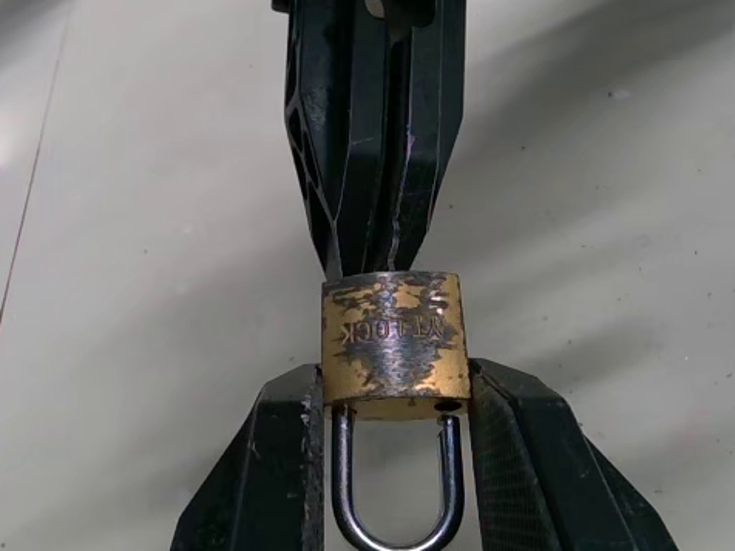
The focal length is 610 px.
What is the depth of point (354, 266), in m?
0.110
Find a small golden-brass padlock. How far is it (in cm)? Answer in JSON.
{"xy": [392, 324], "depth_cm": 9.5}
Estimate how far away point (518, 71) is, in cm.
23.8
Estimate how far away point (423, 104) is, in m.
0.102
